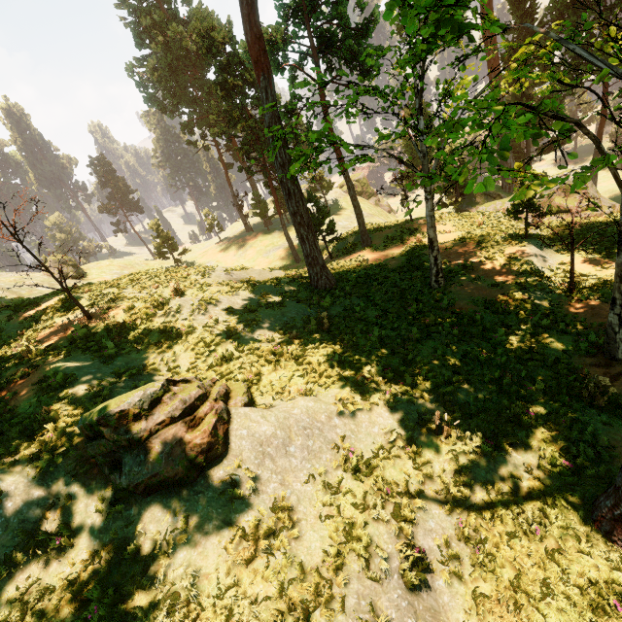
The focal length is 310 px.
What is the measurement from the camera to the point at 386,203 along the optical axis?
63125 millimetres

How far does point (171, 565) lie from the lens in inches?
223

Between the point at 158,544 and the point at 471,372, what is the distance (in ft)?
28.8

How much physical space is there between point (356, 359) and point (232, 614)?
6.80 metres

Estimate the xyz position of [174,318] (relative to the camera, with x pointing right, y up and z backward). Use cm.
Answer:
(-550, -29, -1252)

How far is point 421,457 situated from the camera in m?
7.45

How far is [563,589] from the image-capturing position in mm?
5477

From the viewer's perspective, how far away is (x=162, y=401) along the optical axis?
654 centimetres

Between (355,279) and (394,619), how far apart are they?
13.2 m

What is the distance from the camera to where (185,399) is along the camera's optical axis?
6785 millimetres

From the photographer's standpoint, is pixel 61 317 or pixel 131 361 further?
pixel 61 317

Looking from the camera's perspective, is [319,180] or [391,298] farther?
[319,180]

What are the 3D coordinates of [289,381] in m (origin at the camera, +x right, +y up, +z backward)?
(-0.68, -2.18, -9.62)

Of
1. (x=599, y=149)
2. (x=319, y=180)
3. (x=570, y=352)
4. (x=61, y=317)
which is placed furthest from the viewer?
(x=319, y=180)

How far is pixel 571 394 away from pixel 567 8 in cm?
4110

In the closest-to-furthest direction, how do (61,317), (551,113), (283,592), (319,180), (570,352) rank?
(283,592) < (551,113) < (570,352) < (61,317) < (319,180)

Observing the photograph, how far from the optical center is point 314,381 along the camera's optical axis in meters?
9.51

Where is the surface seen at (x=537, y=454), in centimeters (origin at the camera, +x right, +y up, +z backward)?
(532, -336, -730)

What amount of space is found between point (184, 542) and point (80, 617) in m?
1.91

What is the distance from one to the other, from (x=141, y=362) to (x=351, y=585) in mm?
8890

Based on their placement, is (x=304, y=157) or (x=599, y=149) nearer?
(x=599, y=149)

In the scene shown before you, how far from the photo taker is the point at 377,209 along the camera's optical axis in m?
59.3

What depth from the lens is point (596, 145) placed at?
20.9ft
